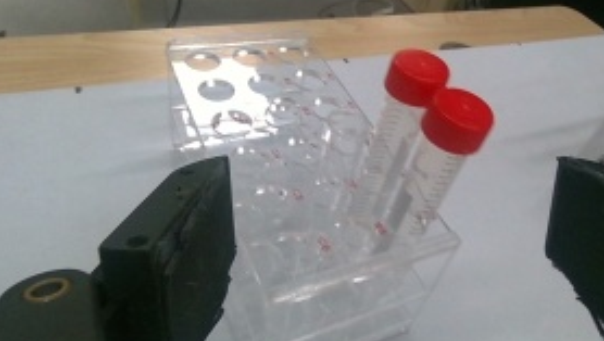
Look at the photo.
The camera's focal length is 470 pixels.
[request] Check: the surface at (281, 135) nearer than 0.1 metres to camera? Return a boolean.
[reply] False
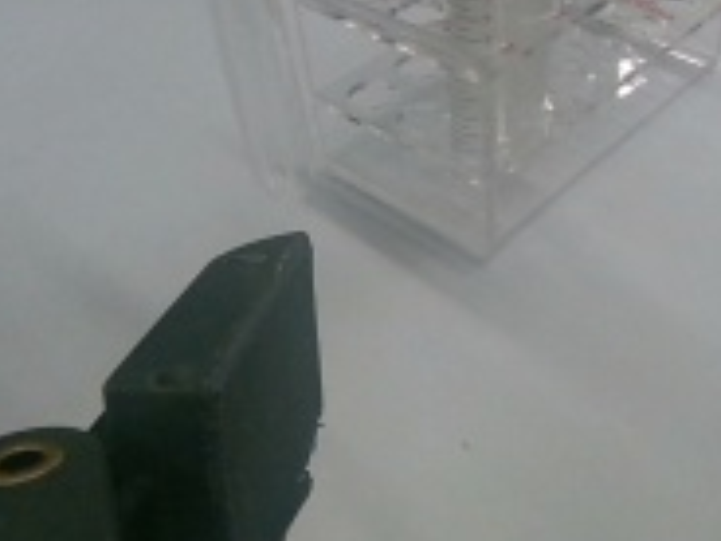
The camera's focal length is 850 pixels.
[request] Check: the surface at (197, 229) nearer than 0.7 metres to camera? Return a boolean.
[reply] True
